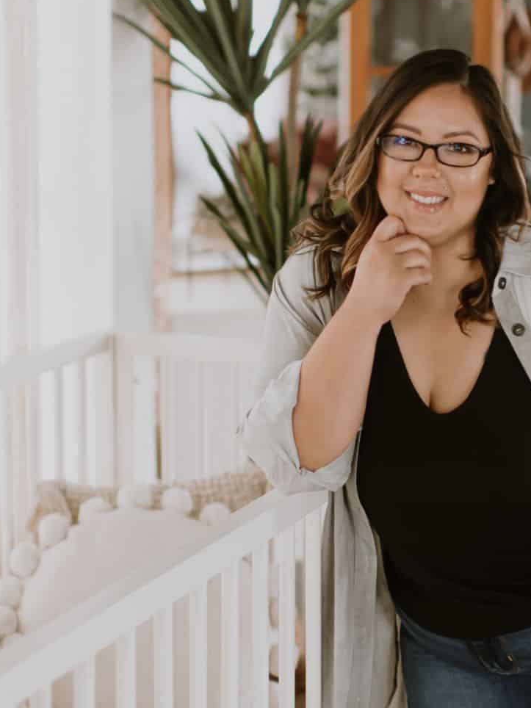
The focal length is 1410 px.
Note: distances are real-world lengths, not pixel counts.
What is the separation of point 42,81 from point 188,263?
4.33m

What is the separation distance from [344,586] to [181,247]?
5.66 m

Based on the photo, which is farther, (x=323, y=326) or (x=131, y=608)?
(x=323, y=326)

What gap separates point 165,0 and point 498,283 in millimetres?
1578

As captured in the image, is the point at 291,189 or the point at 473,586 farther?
the point at 291,189

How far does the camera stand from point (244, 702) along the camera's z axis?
7.11ft

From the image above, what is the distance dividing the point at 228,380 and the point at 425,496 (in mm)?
1371

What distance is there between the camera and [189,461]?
3224 mm

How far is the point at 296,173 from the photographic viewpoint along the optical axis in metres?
3.05

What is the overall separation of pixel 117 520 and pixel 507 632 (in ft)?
2.82

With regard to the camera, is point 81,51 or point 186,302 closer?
point 81,51

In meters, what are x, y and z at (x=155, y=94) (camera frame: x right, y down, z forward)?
(-0.24, -0.58, 3.22)

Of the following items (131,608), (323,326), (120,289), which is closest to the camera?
(131,608)

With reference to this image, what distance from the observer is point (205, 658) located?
135cm

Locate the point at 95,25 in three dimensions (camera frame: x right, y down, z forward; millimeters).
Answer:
(-323, -628, 2786)

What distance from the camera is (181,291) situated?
6839mm

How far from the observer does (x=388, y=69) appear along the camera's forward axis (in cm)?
504

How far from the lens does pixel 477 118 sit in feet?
4.49

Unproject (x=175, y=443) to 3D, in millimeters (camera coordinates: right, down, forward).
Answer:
(-162, 164, 2576)

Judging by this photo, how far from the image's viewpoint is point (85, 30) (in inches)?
109

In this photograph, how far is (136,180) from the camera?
9.66ft

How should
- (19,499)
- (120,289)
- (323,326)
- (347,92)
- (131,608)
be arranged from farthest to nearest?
(347,92) > (120,289) > (19,499) > (323,326) > (131,608)

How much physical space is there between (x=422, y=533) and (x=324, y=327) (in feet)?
0.77
